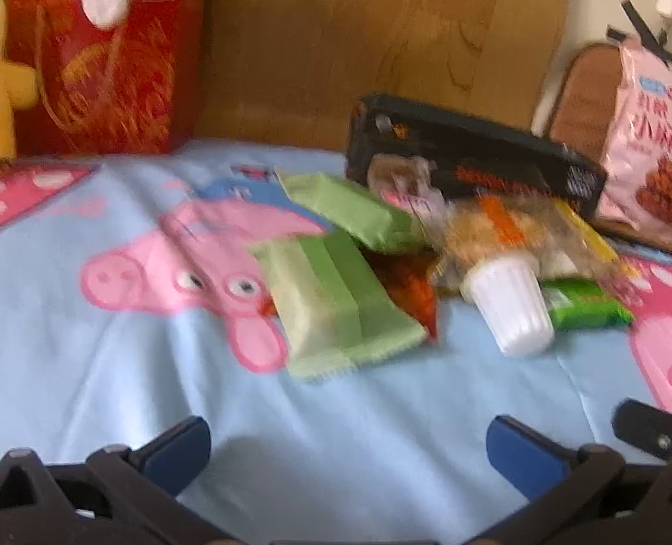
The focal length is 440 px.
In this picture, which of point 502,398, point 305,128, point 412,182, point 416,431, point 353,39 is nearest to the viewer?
point 416,431

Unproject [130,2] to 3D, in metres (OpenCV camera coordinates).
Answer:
(-0.192, -0.258, 0.323)

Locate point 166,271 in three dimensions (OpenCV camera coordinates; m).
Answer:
(-0.091, -0.002, 0.225)

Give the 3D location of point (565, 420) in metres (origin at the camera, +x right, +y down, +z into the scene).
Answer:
(0.108, 0.067, 0.178)

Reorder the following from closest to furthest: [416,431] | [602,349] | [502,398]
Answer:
[416,431]
[502,398]
[602,349]

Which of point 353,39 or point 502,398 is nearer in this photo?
point 502,398

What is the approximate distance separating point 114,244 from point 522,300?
23.7 cm

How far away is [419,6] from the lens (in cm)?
42.6

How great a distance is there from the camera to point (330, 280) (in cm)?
20.1

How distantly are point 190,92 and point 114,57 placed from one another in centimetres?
10.6

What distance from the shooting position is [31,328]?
7.00 inches

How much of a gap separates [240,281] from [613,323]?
23.1 cm

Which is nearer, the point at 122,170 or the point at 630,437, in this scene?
the point at 630,437

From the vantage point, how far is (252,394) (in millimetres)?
171

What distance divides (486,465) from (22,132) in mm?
509

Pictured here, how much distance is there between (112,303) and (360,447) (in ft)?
0.465

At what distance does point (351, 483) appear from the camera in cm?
14.2

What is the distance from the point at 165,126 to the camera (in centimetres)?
40.0

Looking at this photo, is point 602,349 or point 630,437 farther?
point 602,349

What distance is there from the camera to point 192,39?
407 mm

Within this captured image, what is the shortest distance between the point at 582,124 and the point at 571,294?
363 millimetres

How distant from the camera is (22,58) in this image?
326 mm

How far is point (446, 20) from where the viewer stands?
432 millimetres
